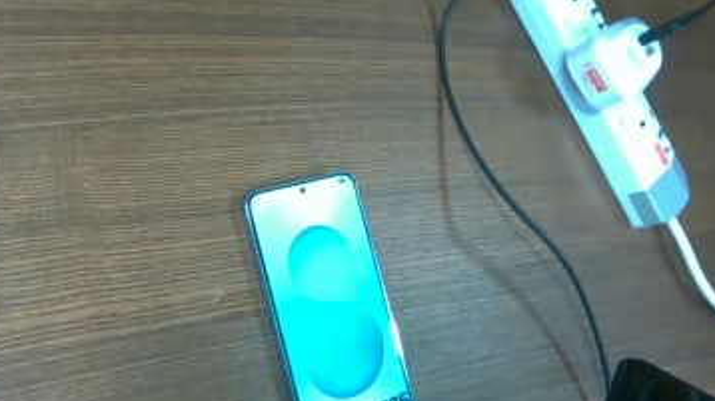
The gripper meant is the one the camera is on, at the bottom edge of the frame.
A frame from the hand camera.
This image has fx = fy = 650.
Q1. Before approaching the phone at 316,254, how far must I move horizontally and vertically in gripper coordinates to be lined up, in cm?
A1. 1.3 right / 12.9 down

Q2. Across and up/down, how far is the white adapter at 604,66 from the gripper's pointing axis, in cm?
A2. 21.1 right / 5.8 down

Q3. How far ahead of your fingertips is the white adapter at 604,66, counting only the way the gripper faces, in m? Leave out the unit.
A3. 0.352

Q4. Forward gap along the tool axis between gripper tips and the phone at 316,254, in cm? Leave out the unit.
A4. 23.1

